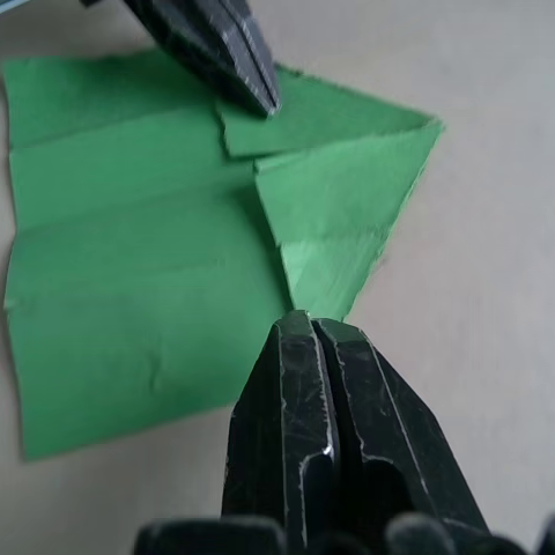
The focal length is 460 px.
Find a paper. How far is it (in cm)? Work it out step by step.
Pixel: (183, 220)
Endpoints: (12, 254), (378, 254)
Size in pixels = 378 − 12 = 366 px
Actual size ≈ 12.5 cm
Depth = focal length × actual size ÷ size in pixels = 460 × 12.5 ÷ 366 = 15.7 cm
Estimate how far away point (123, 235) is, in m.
0.156
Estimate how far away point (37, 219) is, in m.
0.164
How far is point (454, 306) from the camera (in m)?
0.141
